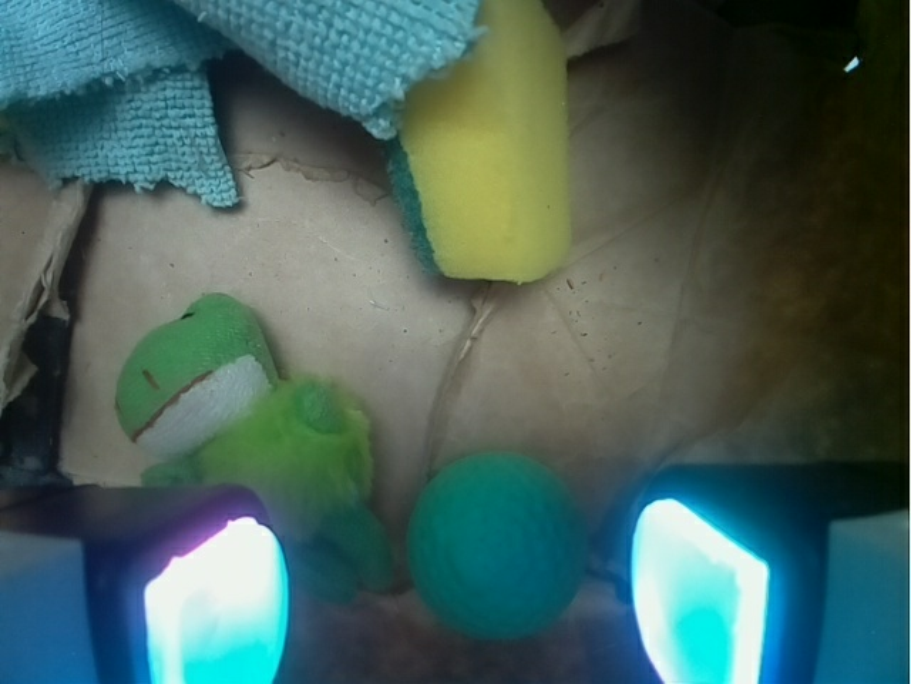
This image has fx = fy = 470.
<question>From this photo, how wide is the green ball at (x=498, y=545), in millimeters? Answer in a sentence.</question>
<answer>The real width of the green ball at (x=498, y=545) is roughly 43 millimeters.</answer>
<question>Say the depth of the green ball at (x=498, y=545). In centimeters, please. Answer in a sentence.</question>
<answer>The green ball at (x=498, y=545) sits 10.4 centimeters from the camera.</answer>
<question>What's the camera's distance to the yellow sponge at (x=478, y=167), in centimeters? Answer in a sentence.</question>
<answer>The z-distance from the camera to the yellow sponge at (x=478, y=167) is 9.1 centimeters.</answer>
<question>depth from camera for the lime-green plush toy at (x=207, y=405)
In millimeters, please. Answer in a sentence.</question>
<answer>Along the camera's viewing axis, the lime-green plush toy at (x=207, y=405) is 102 millimeters out.</answer>
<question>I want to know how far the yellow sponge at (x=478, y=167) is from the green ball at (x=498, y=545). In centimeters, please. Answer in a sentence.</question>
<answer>The vector from the yellow sponge at (x=478, y=167) to the green ball at (x=498, y=545) has a length of 8.0 centimeters.</answer>
